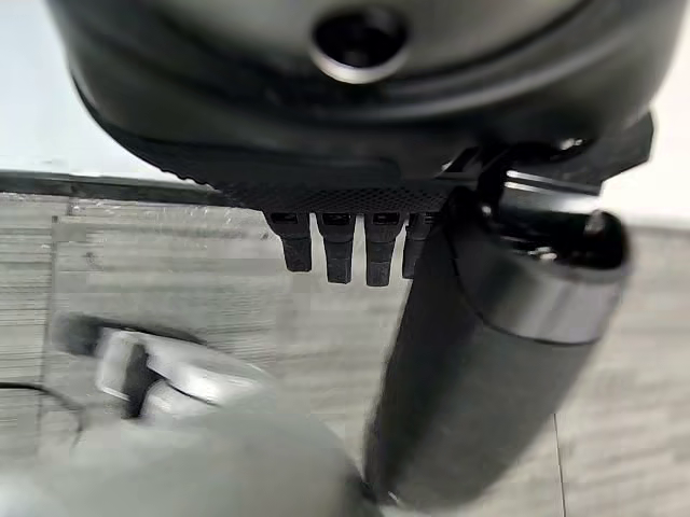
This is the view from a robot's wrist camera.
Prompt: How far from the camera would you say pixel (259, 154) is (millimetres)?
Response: 59

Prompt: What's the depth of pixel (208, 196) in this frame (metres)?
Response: 0.581

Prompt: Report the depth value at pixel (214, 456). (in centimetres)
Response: 13.9

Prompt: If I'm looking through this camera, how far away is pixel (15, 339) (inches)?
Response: 19.6

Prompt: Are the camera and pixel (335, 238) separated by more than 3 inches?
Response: yes

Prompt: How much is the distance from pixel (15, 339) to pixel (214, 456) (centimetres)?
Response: 59.0

